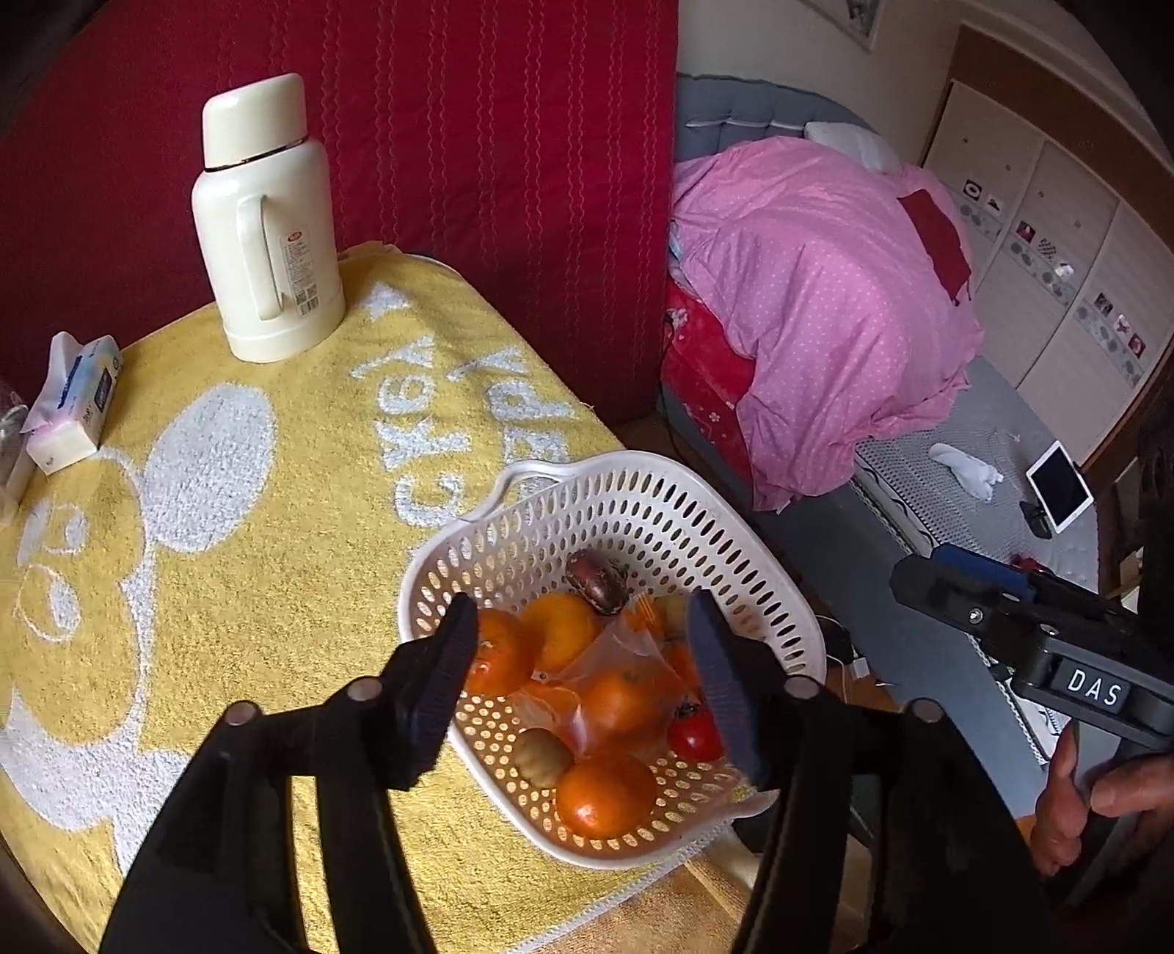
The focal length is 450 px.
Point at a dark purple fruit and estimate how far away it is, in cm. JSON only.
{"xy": [595, 580], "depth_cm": 22.5}
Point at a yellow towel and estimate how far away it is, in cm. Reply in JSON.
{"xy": [241, 588], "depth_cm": 21.3}
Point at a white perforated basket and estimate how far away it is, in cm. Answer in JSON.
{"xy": [661, 507], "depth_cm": 24.8}
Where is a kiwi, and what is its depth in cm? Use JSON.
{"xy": [540, 756], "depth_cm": 16.0}
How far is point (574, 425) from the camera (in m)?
0.343
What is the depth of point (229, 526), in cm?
23.3
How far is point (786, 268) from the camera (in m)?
0.880
